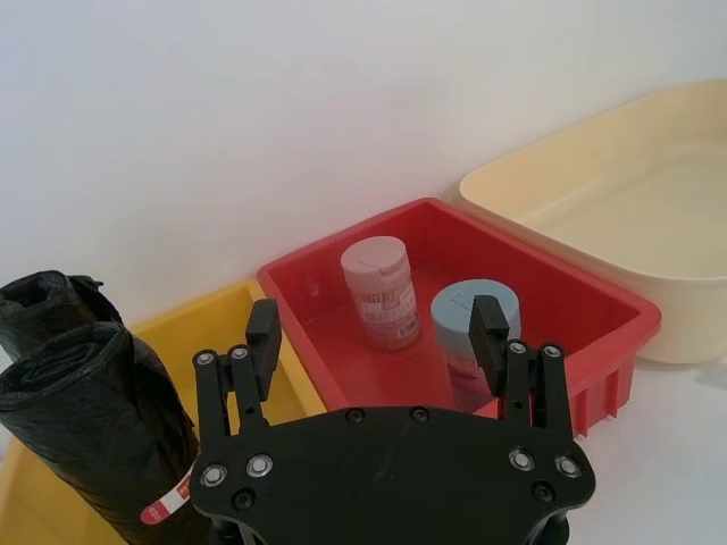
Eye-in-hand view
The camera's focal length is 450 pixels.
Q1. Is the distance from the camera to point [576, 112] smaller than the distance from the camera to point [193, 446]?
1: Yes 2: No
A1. 2

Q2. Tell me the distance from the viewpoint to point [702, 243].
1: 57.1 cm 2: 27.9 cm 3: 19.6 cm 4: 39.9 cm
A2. 4

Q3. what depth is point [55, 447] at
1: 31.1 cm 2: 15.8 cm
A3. 2

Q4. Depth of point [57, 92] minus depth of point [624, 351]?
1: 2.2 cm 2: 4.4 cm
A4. 2

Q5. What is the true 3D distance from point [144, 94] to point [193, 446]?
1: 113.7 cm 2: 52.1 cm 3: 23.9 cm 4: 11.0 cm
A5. 3

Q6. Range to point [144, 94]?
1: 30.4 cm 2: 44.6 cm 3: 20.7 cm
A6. 1

